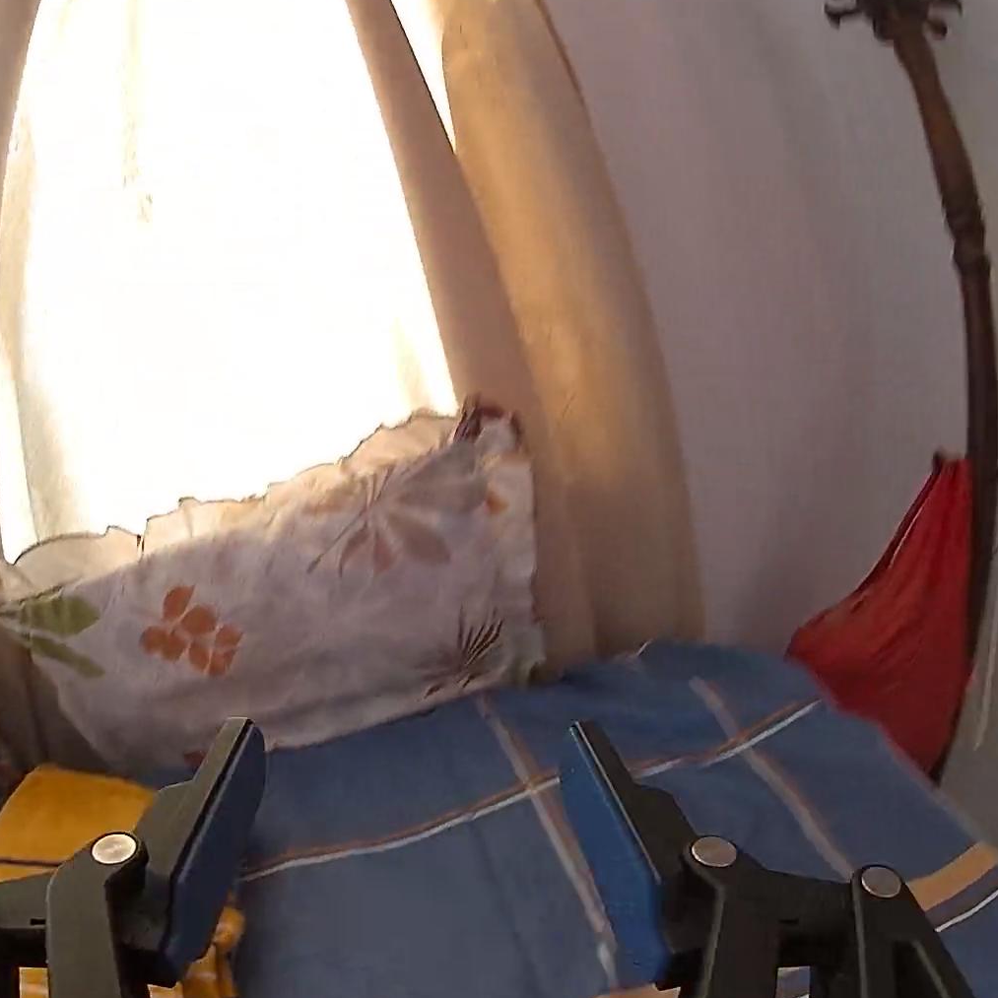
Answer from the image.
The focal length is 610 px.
Prompt: What's the z-distance of the red bag from the camera (inches)? Round it.
Response: 19 in

Prompt: Camera-to-leaf-print pillow at x=352, y=596 range (inches)? Round it.
Response: 19 in

Prompt: narrower than 20 in, the leaf-print pillow at x=352, y=596? Answer yes or no.
Response: yes

